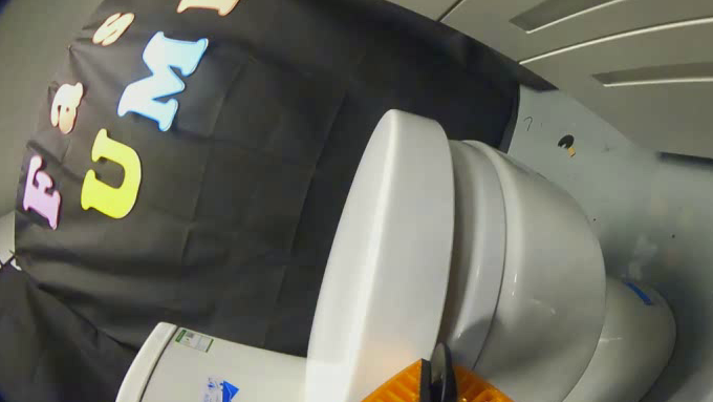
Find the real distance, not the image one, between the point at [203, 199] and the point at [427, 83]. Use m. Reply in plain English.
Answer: As the crow flies, the point at [203, 199] to the point at [427, 83] is 0.800 m.
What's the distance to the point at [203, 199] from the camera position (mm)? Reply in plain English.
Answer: The range from the camera to the point at [203, 199] is 1034 mm.
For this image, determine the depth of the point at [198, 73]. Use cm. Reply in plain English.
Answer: The point at [198, 73] is at a depth of 98.6 cm.
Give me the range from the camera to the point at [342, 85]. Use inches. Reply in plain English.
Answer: Relative to the camera, the point at [342, 85] sits at a depth of 38.1 in.
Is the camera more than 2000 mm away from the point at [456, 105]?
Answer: No.
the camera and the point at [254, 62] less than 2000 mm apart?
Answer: Yes.
